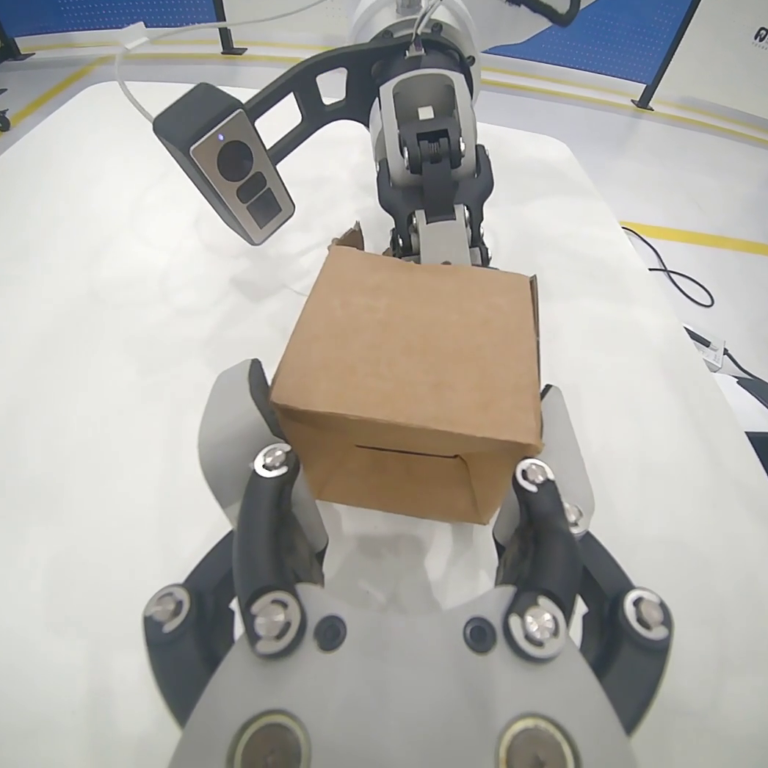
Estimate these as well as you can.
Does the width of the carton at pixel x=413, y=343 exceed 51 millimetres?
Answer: Yes
